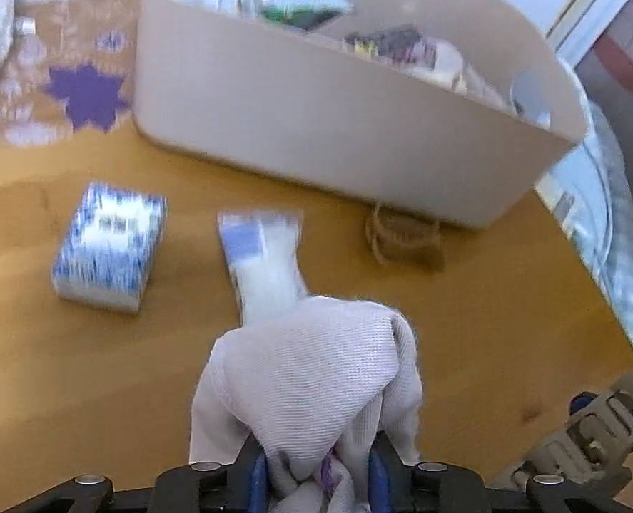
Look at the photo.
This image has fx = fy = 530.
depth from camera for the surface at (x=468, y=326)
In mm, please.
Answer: 346 mm
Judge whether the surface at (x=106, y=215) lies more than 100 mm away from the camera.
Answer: yes
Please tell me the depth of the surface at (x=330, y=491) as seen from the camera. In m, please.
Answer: 0.121 m
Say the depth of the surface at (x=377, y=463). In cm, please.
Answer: 11.2 cm
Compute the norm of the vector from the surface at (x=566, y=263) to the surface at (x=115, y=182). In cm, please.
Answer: 36.6 cm
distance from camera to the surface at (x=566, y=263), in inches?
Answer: 16.9 in
